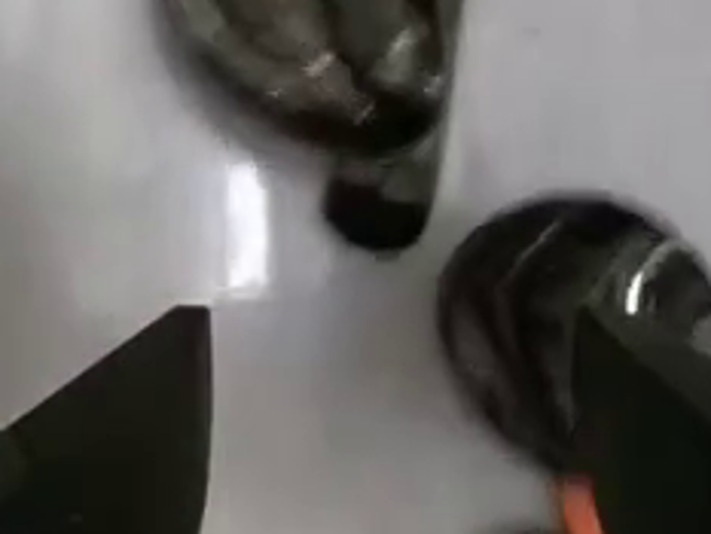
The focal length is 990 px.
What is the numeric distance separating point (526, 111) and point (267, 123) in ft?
0.156

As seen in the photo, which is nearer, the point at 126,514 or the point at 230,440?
the point at 126,514

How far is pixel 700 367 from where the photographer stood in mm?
91

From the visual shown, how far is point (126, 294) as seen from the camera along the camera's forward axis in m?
0.150

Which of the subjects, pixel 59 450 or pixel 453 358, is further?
pixel 453 358

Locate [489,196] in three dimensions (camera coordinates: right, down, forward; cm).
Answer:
(2.2, -1.2, 16.8)

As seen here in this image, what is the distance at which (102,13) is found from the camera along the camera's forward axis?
147 millimetres

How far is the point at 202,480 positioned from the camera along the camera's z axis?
0.320 feet

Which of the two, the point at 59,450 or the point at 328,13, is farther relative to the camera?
the point at 328,13

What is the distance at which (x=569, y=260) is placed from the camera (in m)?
0.154

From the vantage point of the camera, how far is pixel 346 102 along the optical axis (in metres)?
0.145

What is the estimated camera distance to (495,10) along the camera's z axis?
6.64 inches

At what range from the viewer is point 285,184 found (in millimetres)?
157

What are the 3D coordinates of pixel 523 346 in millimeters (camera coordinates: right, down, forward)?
(25, 12, 155)

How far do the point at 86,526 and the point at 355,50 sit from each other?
0.310ft

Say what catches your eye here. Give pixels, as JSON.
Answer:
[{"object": "dark spoon bowl", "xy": [553, 315]}]
